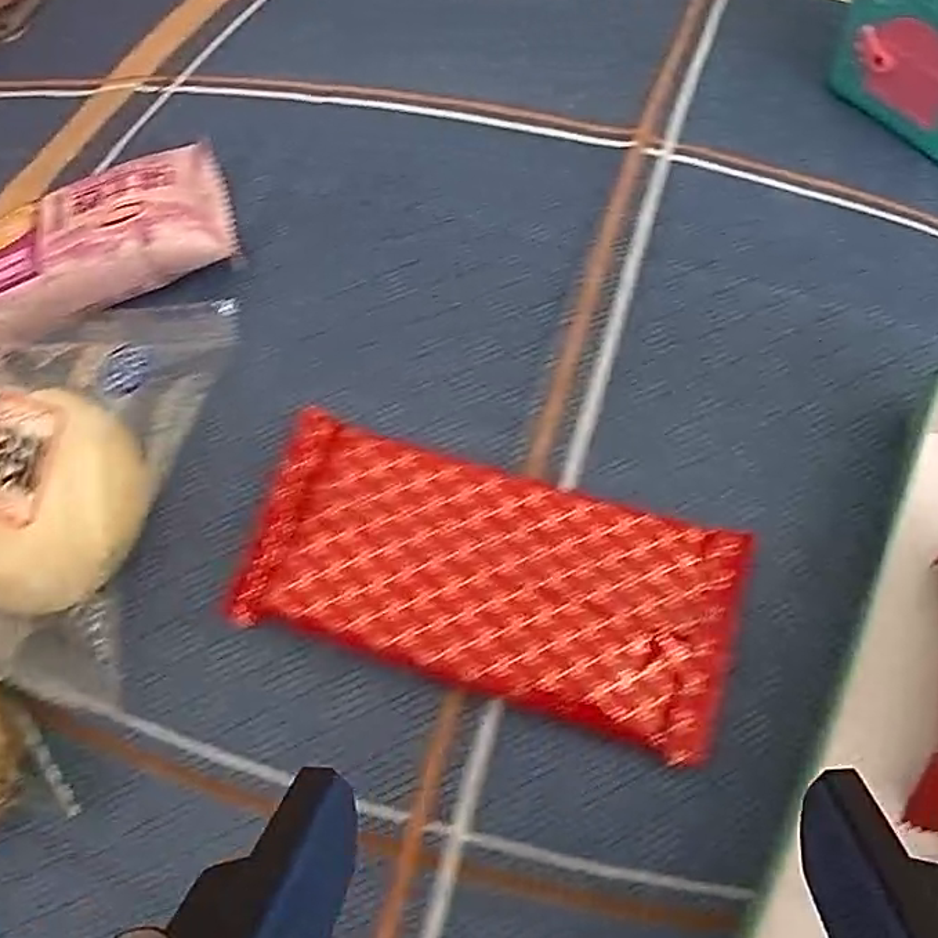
If I'm facing the camera, should I look to my right or left of the round bun to find the red patterned packet near [495, 586]?
1) right
2) left
Answer:
2)
To slide the pink packet near [94, 241] toward the red patterned packet near [495, 586], which way do I push it, right or left, from the camera's view?
1) left
2) right
Answer:
2)
As a diptych made by cutting this image in two, which panel shows the round bun, right or left?
1) right
2) left
Answer:
2)
Ranked by vertical place in the image, with rank 1 nearest the top edge, which of the round bun or the pink packet near [94, 241] has the lower-numbered rank?
1) the round bun
2) the pink packet
Answer:
2)
